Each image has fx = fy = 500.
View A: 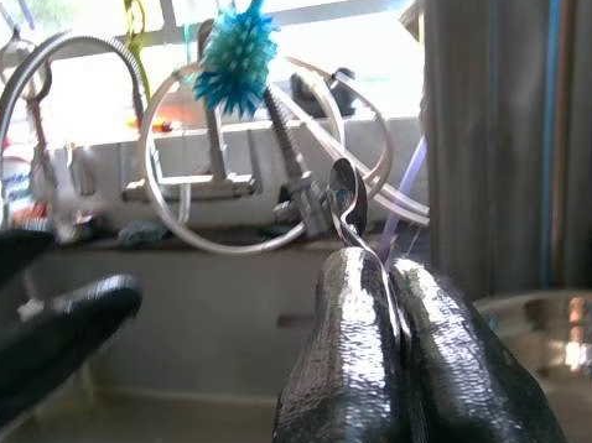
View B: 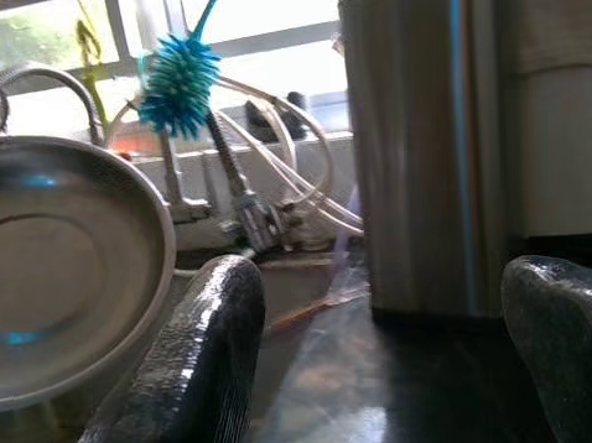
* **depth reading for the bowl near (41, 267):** 38.6 centimeters
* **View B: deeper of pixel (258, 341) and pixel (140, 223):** pixel (140, 223)
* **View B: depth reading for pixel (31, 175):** 40.3 centimeters
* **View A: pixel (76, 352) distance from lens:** 18.0 centimeters
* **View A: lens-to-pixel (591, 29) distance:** 27.3 centimeters
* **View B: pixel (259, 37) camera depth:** 62.4 centimeters
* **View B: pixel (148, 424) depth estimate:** 5.6 centimeters
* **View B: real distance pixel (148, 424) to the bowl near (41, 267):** 37.4 centimeters
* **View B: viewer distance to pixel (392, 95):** 33.0 centimeters
